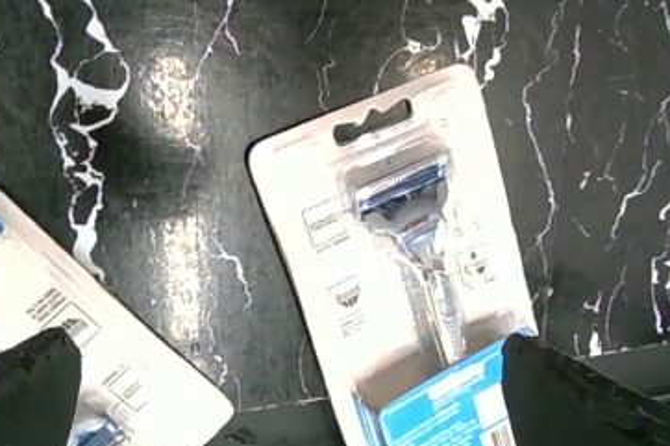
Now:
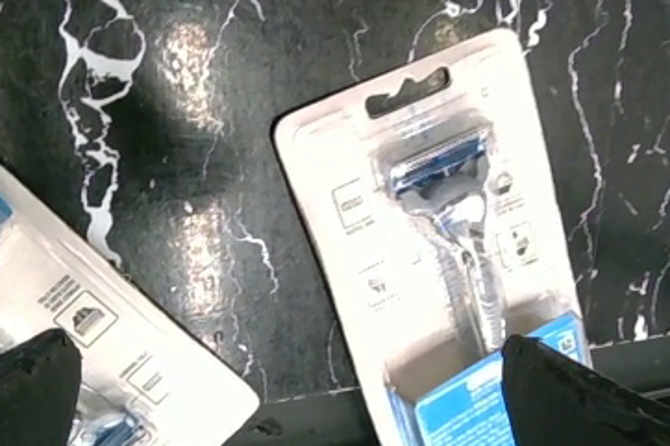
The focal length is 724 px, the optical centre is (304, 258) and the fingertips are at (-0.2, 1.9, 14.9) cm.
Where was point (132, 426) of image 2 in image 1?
[112, 431]
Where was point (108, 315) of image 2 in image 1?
[91, 326]
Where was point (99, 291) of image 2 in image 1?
[83, 303]
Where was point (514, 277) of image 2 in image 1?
[473, 294]
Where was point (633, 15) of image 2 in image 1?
[581, 53]
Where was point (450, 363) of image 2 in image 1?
[413, 374]
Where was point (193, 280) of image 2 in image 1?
[171, 294]
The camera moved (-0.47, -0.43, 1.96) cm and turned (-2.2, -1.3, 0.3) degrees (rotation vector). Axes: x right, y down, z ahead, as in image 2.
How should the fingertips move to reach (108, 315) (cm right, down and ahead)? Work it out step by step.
Same point in image 1: (91, 326)
Lens distortion: small
With the camera's turn undone = (91, 326) rotated by (2.2, 1.3, -0.3) degrees = (110, 299)
Disparity in y = 299 − 315 = -16 px
Pixels from centre = 299 − 258 = 41 px
Depth = (focal length × move down − pixels from centre × move ahead) / disparity = (724 × (-0.43) − 41 × 1.96) / (-16) = (-311.32 − 80.36) / (-16) = -391.68 / (-16) = 24.5 cm
Right of the camera = (x − centre x) × depth / focal length = (108 − 304) × 24.5 / 724 = -6.6 cm
Down from the camera = (y − centre y) × depth / focal length = (315 − 258) × 24.5 / 724 = 1.9 cm
Offset = (right, down, depth) − fingertips = (-6.6, 1.9, 24.5) − (-0.2, 1.9, 14.9) = (-6.4, 0.0, 9.6) cm
Between the fingers? no
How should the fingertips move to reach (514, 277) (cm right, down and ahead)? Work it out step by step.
Same point in image 1: (473, 294)
Lens distortion: small
With the camera's turn undone = (473, 294) rotated by (2.2, 1.3, -0.3) degrees = (490, 265)
Disparity in x = 490 − 514 = -24 px
Pixels from centre = 490 − 304 = 186 px
Depth = (focal length × move right − pixels from centre × move ahead) / disparity = (724 × (-0.47) − 186 × 1.96) / (-24) = (-340.28 − 364.56) / (-24) = -704.84 / (-24) = 29.4 cm
Right of the camera = (x − centre x) × depth / focal length = (514 − 304) × 29.4 / 724 = 8.5 cm
Down from the camera = (y − centre y) × depth / focal length = (277 − 258) × 29.4 / 724 = 0.8 cm
Offset = (right, down, depth) − fingertips = (8.5, 0.8, 29.4) − (-0.2, 1.9, 14.9) = (8.7, -1.1, 14.5) cm
Between the fingers? no
